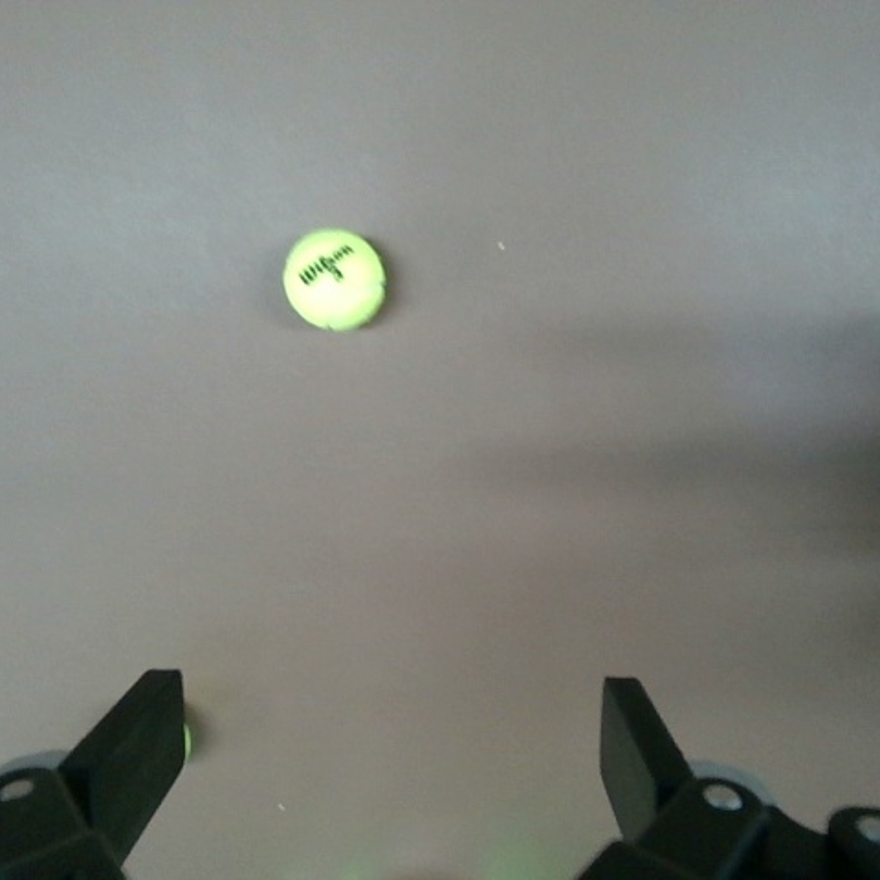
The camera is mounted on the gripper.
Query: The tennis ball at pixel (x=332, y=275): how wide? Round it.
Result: roughly 7cm
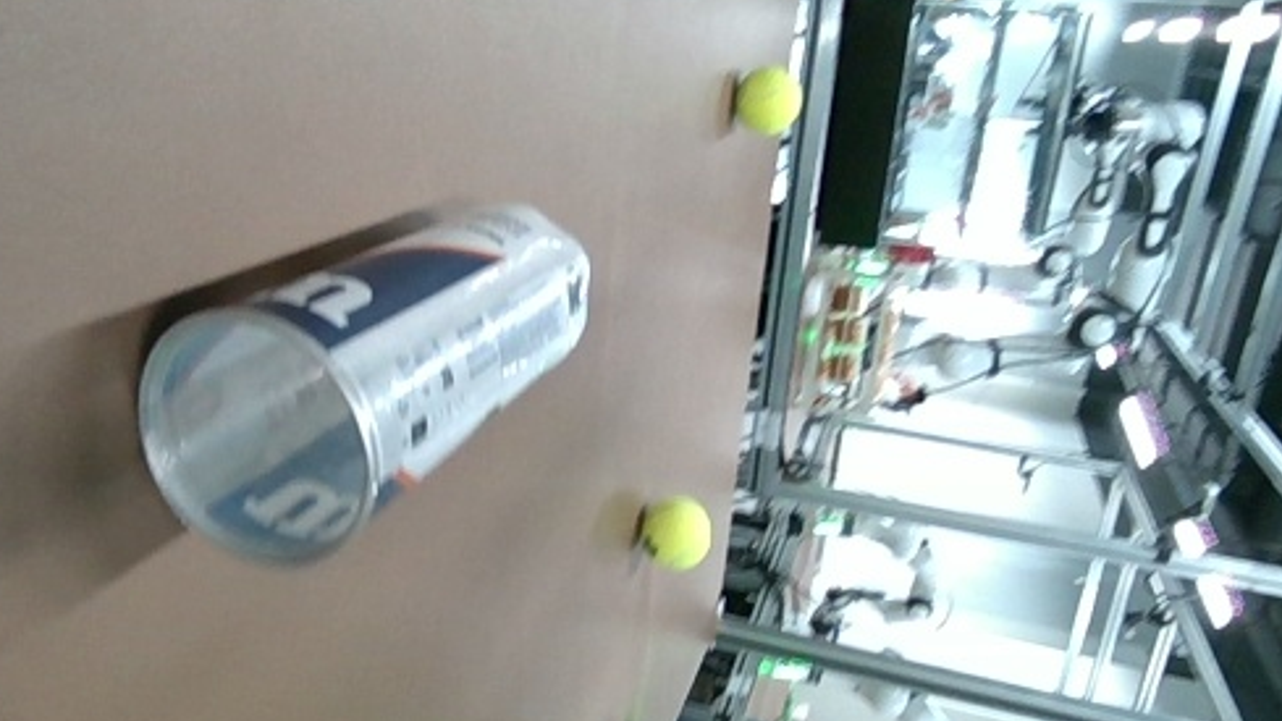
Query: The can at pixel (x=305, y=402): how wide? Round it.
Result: roughly 7cm
